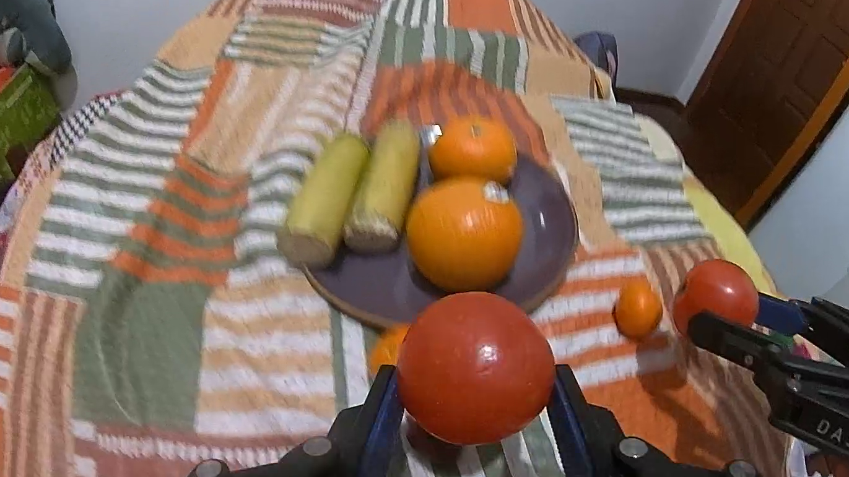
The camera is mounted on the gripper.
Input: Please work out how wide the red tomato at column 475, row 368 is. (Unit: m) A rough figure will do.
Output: Probably around 0.04 m.
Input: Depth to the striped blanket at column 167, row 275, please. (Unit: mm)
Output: Somewhere near 190 mm.
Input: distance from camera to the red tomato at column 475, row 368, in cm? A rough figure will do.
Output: I'd estimate 9 cm.
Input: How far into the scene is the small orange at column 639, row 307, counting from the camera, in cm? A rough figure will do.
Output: The depth is 22 cm.
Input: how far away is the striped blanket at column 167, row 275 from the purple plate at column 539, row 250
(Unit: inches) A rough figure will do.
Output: Straight line: 10 in.
